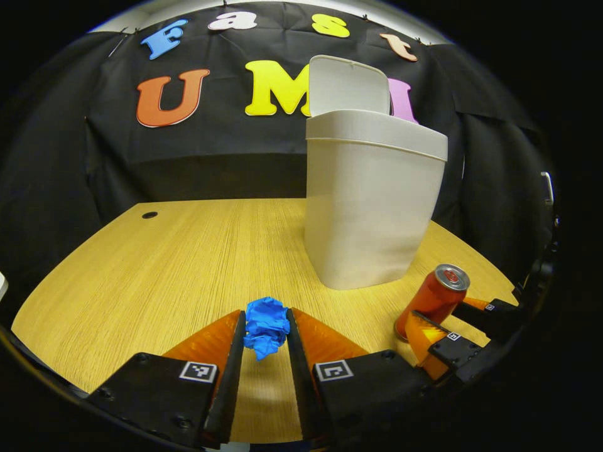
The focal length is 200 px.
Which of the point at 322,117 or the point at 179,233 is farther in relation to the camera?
the point at 179,233

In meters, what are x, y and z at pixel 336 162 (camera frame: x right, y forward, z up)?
(0.044, 0.224, 0.084)

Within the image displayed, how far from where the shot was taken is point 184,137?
52.4 cm

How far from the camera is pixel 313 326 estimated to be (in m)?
0.118

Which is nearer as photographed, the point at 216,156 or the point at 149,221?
the point at 149,221

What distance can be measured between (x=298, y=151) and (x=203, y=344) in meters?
0.679

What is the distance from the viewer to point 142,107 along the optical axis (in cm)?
41.3

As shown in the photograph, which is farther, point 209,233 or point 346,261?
point 209,233

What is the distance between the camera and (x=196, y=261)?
310 mm

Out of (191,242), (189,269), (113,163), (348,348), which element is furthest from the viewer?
(113,163)

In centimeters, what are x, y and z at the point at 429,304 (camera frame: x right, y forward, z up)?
(13.2, 15.6, -8.4)

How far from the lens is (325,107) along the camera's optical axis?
1.029 feet

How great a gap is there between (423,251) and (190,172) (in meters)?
0.734

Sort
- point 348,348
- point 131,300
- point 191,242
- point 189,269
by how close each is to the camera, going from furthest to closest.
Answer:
1. point 191,242
2. point 189,269
3. point 131,300
4. point 348,348

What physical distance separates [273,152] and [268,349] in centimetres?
64.6

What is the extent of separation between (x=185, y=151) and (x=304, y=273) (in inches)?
22.70

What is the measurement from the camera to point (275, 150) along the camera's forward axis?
628 millimetres

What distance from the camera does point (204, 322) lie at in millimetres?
197

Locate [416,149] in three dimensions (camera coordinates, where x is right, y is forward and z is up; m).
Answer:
(0.147, 0.203, 0.107)

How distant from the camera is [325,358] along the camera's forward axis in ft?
0.258

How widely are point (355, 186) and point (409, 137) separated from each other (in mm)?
103

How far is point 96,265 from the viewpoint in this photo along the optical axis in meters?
0.227

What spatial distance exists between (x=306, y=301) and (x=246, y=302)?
0.271 ft
